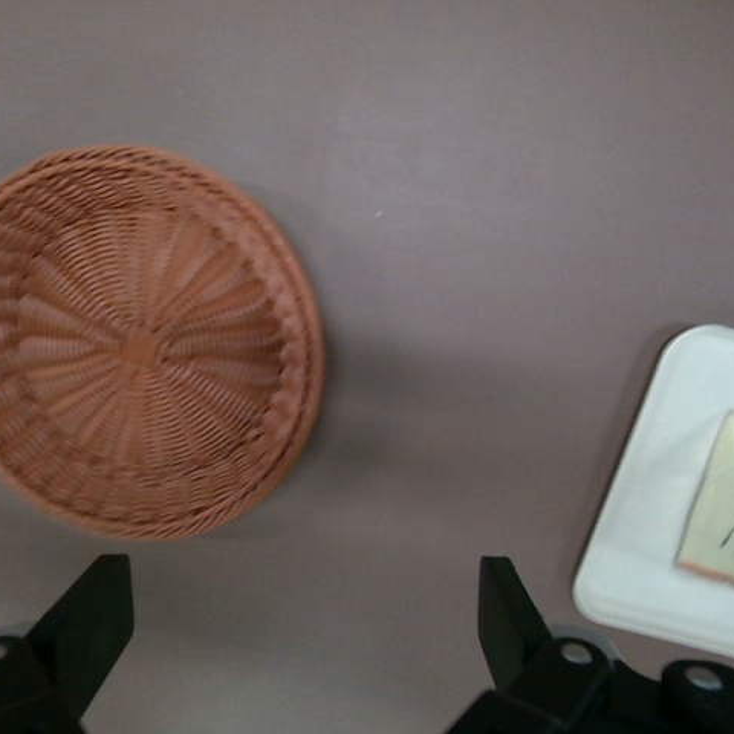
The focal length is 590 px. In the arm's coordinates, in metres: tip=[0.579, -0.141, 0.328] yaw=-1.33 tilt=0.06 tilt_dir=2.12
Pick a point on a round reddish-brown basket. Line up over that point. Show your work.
Round reddish-brown basket: at (130, 340)
Where the gripper would land: (361, 366)
Gap right in the picture ≈ -0.182 m
Gap up in the picture ≈ 0.024 m
Picture right, in the arm's axes = (cos(yaw), sin(yaw)) = (cos(-1.33), sin(-1.33)) = (0.238, -0.971)
Picture up, in the arm's axes = (-sin(yaw), cos(yaw)) = (0.971, 0.238)
Move = gap right × picture right + gap up × picture up = -0.182 × (0.238, -0.971) + 0.024 × (0.971, 0.238) = (-0.020, 0.182) m
Target = tip + move = (0.579, -0.141) + (-0.020, 0.182) = (0.559, 0.041) m
Distance to move = √((-0.020)² + 0.182²) = 0.183 m
Already lined up (within 0.02 m)? 0.183 ≥ 0.02, so no
